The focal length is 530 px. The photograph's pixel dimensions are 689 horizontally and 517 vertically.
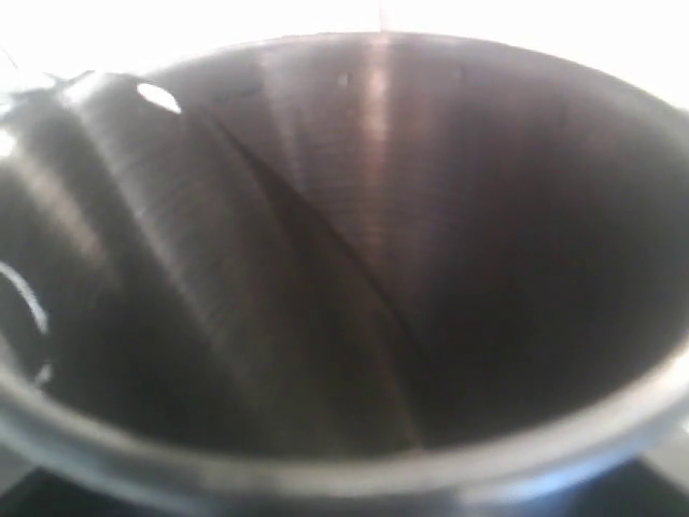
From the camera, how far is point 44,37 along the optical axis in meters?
0.329

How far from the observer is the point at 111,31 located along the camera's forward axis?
38.9cm

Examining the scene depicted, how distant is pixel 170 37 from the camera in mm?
459

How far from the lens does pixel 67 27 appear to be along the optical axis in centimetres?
34.9

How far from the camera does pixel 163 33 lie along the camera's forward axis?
451 millimetres

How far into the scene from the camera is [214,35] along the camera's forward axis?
527mm

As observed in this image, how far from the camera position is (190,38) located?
0.485 metres

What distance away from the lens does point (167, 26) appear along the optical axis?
461 millimetres
